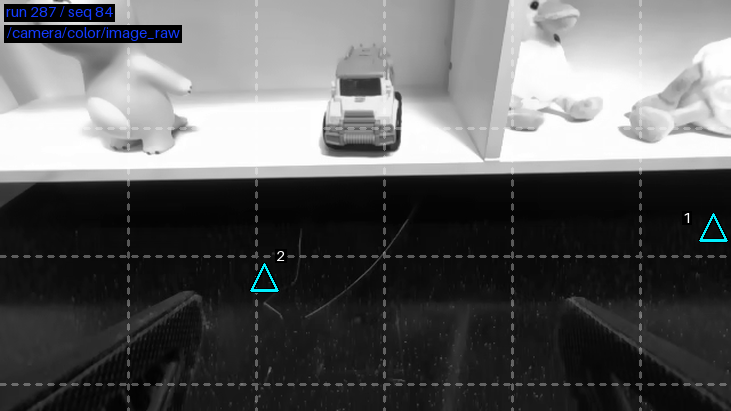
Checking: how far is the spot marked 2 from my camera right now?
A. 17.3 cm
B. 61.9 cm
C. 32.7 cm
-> C
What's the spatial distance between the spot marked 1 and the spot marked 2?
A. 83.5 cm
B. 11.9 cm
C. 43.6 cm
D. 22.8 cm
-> C
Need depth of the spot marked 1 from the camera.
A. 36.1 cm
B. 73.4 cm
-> A
